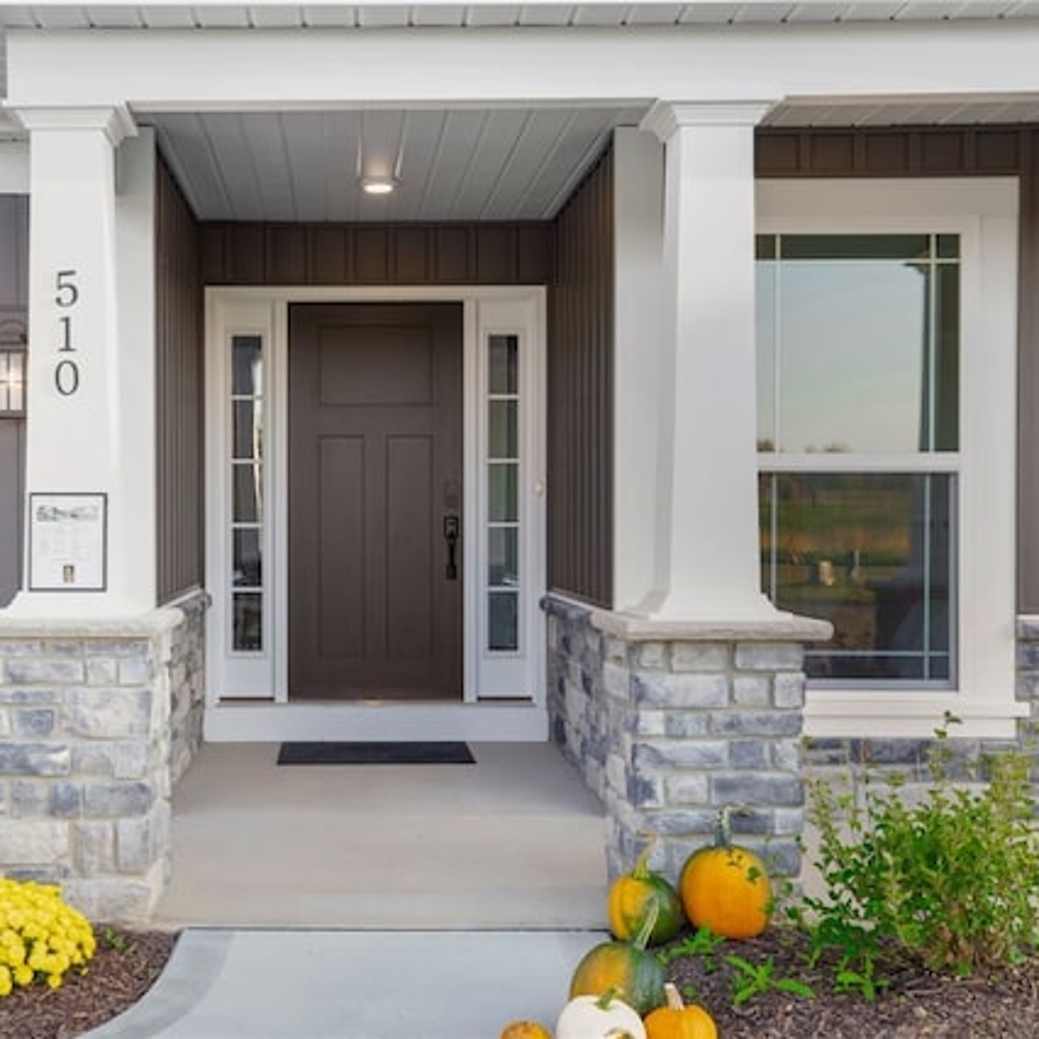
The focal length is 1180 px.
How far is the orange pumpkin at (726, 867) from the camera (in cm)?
327.9
